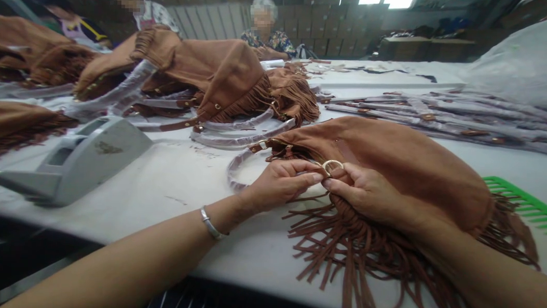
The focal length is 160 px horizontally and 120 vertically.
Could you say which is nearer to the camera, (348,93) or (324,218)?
(324,218)

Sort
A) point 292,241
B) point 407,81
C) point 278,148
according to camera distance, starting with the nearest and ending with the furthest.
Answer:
point 292,241, point 278,148, point 407,81

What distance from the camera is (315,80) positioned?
856mm

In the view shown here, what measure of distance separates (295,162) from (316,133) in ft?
0.480

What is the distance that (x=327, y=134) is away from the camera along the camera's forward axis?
347 millimetres

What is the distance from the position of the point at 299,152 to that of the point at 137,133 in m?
0.381

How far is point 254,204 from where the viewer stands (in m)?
0.205

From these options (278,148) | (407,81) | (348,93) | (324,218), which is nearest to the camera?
(324,218)

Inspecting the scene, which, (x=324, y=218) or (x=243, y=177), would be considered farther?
(x=243, y=177)

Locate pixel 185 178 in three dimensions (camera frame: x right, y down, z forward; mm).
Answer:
(-175, 64, 345)

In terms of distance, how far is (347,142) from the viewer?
0.329m

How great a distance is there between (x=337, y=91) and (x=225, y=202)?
0.759m

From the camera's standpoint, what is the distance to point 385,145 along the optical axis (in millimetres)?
283

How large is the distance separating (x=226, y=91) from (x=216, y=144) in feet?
0.603

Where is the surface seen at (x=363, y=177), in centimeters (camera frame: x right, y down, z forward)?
(11.4, 4.0, 20.0)

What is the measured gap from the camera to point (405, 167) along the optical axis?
25.3 centimetres

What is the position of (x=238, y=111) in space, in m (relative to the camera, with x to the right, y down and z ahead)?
(-0.098, -0.163, 0.480)

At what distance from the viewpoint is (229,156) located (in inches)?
15.36

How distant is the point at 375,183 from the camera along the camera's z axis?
0.191 m

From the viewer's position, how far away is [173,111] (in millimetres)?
607

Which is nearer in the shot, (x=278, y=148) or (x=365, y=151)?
(x=365, y=151)

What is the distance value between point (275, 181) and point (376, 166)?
20.4 cm

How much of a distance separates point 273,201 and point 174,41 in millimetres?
706
